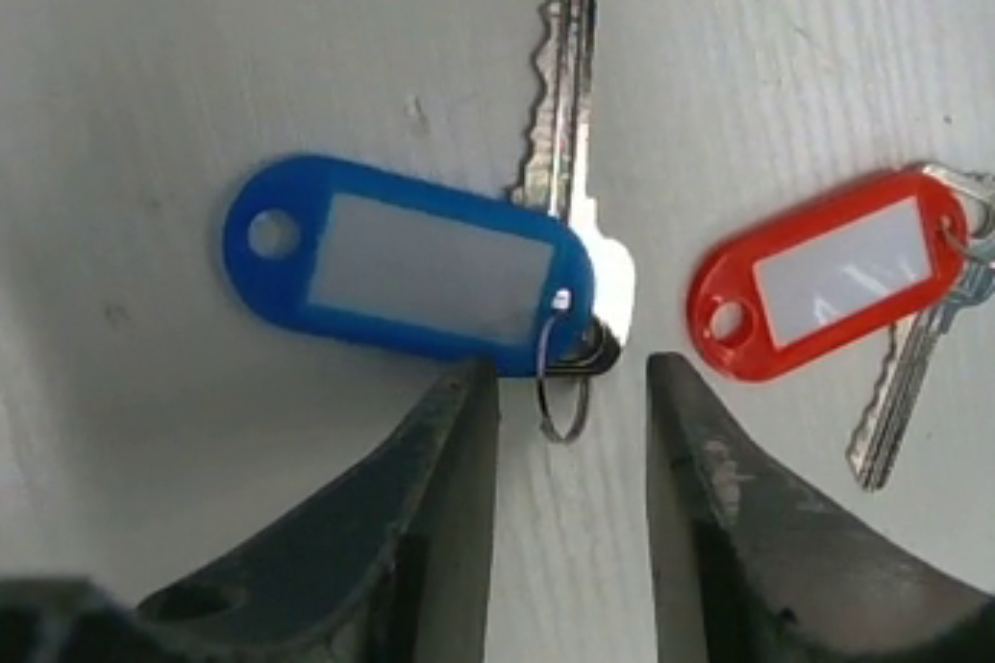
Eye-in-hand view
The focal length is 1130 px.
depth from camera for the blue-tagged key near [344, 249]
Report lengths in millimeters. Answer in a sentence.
The blue-tagged key near [344, 249] appears at a camera distance of 139 mm.

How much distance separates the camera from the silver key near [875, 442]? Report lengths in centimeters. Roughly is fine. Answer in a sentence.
From the lens, the silver key near [875, 442] is about 18 cm away.

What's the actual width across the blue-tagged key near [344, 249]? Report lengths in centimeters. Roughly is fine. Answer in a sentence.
The span of the blue-tagged key near [344, 249] from edge to edge is 2 cm.

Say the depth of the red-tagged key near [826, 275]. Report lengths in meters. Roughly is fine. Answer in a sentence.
Measured from the camera, the red-tagged key near [826, 275] is 0.17 m away.

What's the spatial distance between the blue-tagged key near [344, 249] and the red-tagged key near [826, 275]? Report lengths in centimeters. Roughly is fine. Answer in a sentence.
The distance separating the blue-tagged key near [344, 249] and the red-tagged key near [826, 275] is roughly 7 cm.

